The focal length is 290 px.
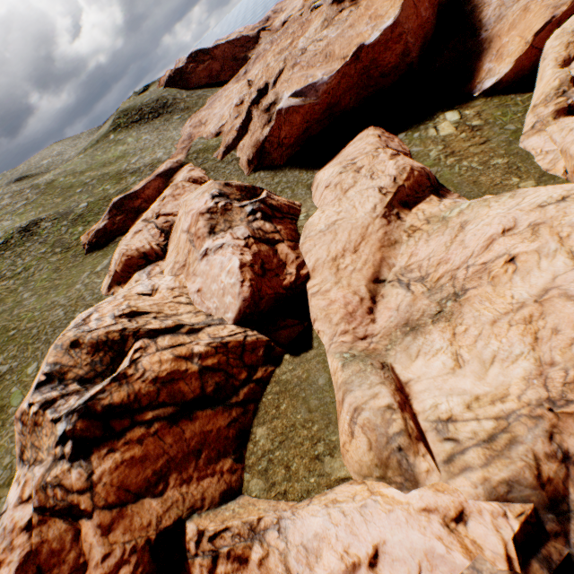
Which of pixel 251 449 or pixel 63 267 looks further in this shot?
pixel 63 267

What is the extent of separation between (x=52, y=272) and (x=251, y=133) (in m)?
30.5

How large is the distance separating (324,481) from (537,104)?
33.1m

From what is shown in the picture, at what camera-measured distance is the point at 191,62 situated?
64.1 m

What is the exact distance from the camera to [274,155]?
114ft

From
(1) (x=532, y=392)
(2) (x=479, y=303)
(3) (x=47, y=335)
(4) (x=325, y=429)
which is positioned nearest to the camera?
(1) (x=532, y=392)

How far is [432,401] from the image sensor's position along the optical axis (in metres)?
13.5

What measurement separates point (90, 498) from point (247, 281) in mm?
12928

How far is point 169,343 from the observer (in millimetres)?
17328

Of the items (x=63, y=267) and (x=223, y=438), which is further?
(x=63, y=267)

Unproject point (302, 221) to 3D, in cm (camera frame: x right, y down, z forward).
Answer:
(138, -581, 2530)

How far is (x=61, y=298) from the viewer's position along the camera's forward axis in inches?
1152

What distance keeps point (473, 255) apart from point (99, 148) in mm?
70158

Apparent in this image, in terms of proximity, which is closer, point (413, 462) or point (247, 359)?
point (413, 462)

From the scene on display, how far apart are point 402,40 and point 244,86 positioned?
25.4m

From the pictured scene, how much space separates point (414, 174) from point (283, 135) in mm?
17565

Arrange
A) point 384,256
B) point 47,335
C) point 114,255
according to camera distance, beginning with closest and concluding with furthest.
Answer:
point 384,256
point 47,335
point 114,255

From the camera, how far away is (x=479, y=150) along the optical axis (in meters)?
25.8

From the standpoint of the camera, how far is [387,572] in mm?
10352

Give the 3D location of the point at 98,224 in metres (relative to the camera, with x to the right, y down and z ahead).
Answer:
(-24.07, -7.95, 36.59)

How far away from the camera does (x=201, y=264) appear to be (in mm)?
22703

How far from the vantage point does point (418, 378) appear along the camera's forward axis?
14594 millimetres

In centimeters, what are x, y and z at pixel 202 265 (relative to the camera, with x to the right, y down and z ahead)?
(-665, -165, 2253)
